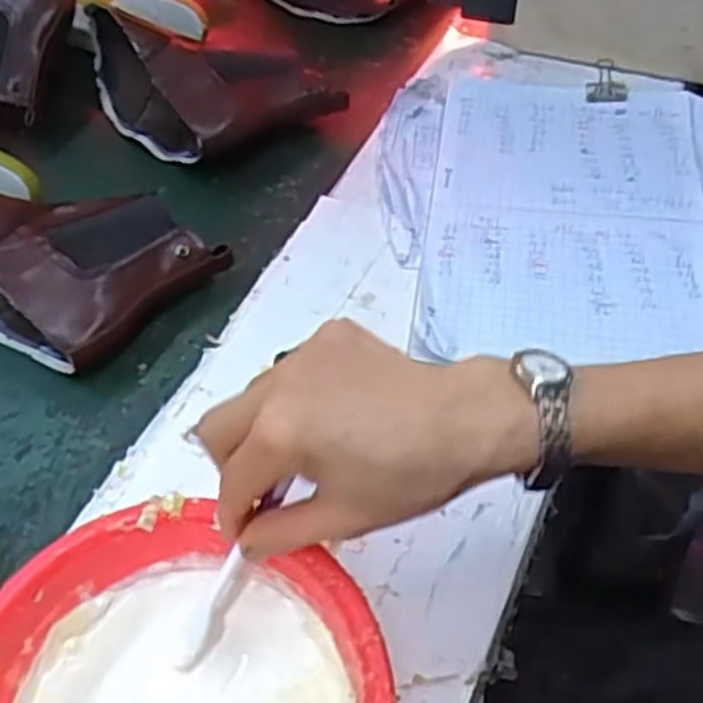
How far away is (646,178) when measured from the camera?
0.64 meters

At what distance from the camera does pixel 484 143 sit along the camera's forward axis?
682 mm

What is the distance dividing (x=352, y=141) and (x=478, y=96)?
0.401ft

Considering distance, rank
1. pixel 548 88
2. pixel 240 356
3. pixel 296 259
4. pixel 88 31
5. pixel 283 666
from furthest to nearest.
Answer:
pixel 88 31, pixel 548 88, pixel 296 259, pixel 240 356, pixel 283 666

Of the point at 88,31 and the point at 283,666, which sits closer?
the point at 283,666

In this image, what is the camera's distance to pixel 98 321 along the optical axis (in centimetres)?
57.5

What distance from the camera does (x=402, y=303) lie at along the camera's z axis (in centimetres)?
58.6

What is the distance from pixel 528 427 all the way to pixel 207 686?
0.20 meters

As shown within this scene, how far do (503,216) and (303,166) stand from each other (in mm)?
206

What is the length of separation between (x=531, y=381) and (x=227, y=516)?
147 millimetres

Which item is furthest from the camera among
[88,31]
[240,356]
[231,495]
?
[88,31]

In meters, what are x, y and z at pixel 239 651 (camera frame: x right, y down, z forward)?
(-0.055, 0.148, 0.408)

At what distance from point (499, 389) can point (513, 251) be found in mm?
272

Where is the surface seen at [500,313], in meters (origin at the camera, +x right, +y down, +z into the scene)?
(0.102, -0.026, 0.561)

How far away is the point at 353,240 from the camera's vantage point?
615 mm

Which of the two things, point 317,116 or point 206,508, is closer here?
point 206,508

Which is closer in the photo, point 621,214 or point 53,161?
point 621,214

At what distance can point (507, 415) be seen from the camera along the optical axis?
0.34 meters

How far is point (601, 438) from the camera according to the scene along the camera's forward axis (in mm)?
343

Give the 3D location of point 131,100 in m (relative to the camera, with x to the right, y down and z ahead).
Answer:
(-0.228, -0.262, 0.830)

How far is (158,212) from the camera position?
629 millimetres

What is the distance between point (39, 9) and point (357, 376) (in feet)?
2.08

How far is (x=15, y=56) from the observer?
2.483ft
